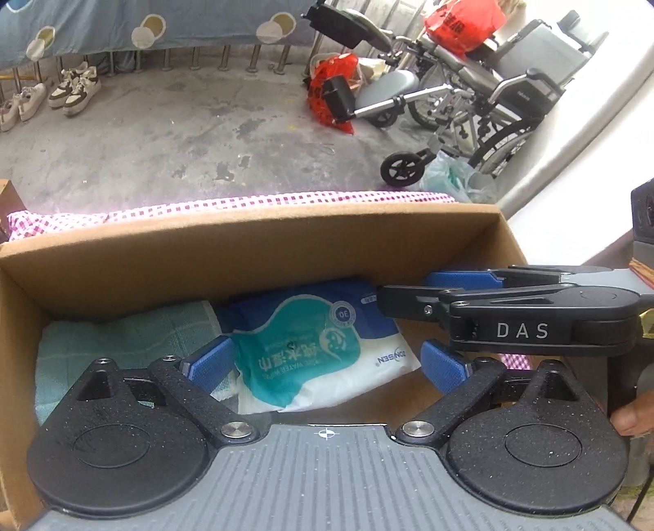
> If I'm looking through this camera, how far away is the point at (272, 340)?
Close to 0.194 meters.
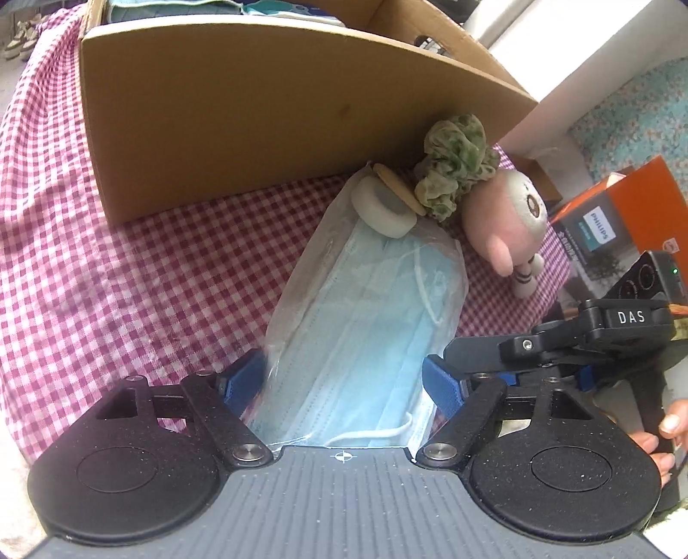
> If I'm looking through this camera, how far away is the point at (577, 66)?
Close to 0.587 meters.
